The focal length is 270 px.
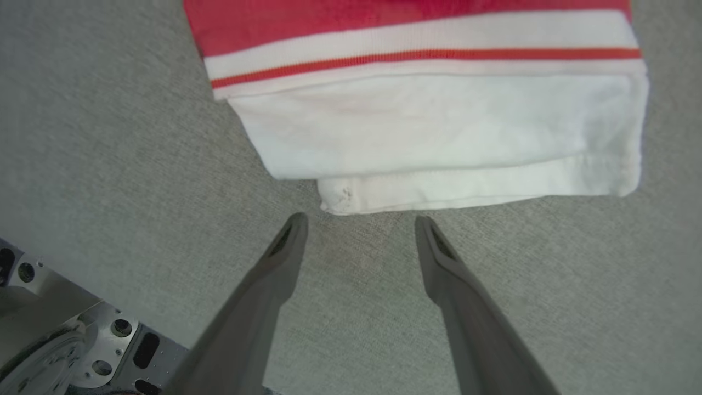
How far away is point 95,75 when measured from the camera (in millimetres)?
106

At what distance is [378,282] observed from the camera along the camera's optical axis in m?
0.13

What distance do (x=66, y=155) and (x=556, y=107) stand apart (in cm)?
20.7

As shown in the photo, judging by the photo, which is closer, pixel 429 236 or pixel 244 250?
pixel 429 236

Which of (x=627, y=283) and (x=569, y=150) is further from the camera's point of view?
(x=627, y=283)

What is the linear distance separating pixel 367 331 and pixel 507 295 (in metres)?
0.07

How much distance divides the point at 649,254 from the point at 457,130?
12.7cm

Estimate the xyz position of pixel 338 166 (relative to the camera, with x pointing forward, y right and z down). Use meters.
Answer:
(0.106, -0.005, -0.012)

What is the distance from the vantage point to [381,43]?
3.71 inches

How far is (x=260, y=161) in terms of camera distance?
0.377ft

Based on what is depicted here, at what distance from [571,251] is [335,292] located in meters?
0.12

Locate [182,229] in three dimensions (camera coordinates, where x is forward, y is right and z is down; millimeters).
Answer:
(124, -79, 14)

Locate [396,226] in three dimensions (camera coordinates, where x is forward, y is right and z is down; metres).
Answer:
(0.122, 0.021, 0.013)

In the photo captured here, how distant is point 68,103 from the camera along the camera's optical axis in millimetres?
109

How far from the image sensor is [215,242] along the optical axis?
0.413 ft

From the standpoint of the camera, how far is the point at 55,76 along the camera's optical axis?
106mm

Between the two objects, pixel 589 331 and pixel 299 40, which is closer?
pixel 299 40

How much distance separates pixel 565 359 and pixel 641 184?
0.10m

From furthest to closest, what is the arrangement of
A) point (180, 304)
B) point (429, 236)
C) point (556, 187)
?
point (180, 304) > point (556, 187) > point (429, 236)

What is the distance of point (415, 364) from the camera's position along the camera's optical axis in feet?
0.46

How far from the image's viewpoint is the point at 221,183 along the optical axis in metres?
0.12

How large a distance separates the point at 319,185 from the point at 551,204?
105 millimetres

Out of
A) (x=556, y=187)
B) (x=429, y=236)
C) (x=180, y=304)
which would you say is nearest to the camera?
(x=429, y=236)
